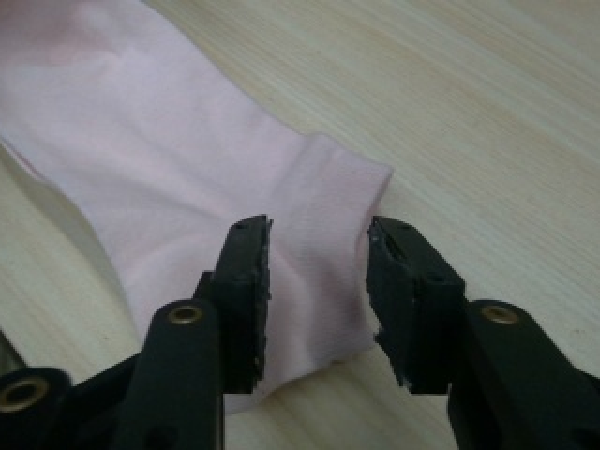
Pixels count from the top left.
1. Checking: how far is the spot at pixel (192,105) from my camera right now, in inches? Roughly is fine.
6 in
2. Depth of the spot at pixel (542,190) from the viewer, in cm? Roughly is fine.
15 cm
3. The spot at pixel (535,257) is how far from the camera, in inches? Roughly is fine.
6 in
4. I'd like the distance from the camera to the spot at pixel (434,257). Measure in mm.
82 mm
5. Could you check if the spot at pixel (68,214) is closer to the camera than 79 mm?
no
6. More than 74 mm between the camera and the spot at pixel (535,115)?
yes
